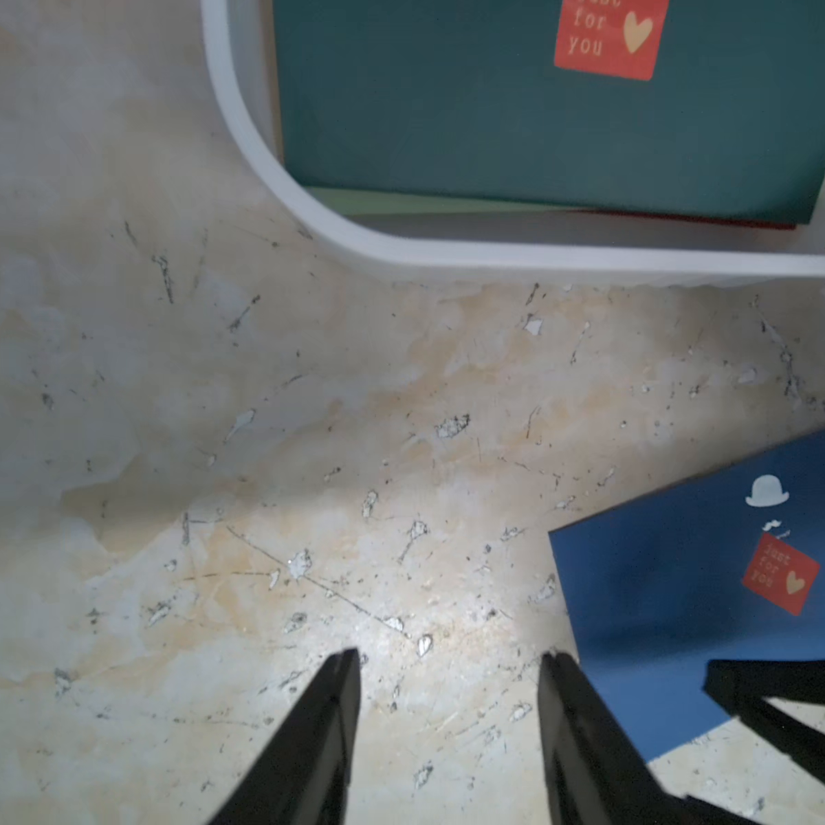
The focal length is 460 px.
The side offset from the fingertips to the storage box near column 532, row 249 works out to 2.0 centimetres to the right.
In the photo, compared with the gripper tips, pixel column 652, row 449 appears higher.
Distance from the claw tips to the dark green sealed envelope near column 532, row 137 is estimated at 16.1 centimetres.
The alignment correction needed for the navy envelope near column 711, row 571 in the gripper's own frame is 12.0 centimetres to the right and 7.2 centimetres down.
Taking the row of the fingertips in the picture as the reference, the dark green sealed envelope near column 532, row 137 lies above it.
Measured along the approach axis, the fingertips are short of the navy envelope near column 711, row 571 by 10.0 centimetres.
